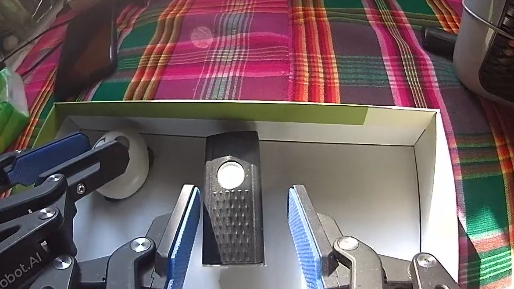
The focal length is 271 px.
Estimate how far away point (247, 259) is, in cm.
10.1
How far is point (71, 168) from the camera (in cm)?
10.7
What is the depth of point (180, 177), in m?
0.150
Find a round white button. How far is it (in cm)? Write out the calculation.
Pixel: (230, 176)
Opposite edges: (220, 185), (240, 165)
Apparent size = √((240 - 220)² + (185 - 165)²) = 28 px
Actual size ≈ 1.3 cm
Distance = focal length × actual size / apparent size = 271 × 1.3 / 28 = 12.6 cm
